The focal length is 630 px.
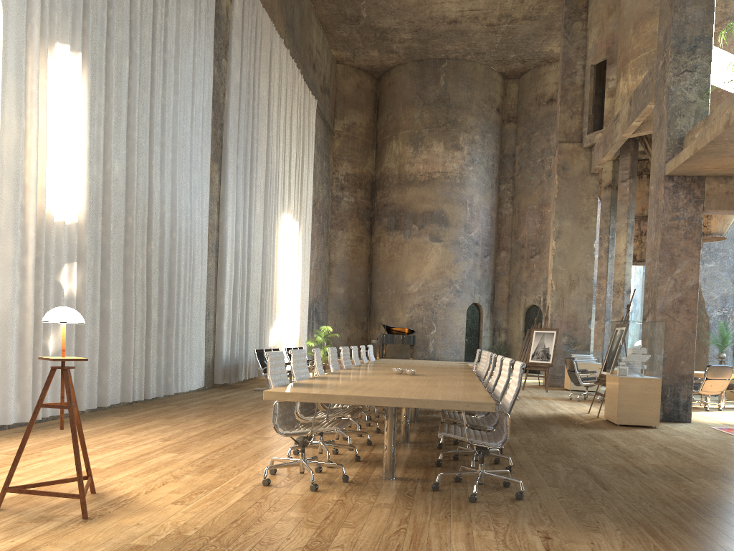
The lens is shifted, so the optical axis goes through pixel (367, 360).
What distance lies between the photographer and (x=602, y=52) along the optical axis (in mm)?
15944

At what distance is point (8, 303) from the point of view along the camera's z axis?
6608 millimetres

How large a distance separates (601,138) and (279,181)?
26.7 ft

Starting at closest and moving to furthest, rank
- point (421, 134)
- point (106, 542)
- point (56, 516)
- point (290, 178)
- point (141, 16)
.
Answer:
point (106, 542) < point (56, 516) < point (141, 16) < point (290, 178) < point (421, 134)

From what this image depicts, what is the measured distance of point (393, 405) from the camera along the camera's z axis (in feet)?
14.1

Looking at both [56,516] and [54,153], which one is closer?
[56,516]

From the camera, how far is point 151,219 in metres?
9.62

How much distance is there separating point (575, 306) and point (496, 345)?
779cm

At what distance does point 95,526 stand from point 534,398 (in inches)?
428

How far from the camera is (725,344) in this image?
15.3 m

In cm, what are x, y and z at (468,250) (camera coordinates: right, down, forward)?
(384, -416, 2384)

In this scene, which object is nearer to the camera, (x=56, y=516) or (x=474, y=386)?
(x=56, y=516)

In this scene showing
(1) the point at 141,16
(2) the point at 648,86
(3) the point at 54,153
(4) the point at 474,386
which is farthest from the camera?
(2) the point at 648,86

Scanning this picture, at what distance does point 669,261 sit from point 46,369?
8980 millimetres

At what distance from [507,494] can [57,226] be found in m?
5.96

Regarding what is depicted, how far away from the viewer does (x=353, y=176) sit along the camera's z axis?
971 inches

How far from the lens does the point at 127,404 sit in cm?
949

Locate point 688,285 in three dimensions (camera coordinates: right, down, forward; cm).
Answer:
(502, -118, 985)

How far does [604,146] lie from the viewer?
15.2m

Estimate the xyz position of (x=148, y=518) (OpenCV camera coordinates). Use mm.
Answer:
(-1344, 970, 3880)

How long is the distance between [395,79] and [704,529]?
23391 millimetres

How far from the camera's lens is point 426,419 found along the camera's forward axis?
9161 mm

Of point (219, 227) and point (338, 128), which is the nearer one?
point (219, 227)
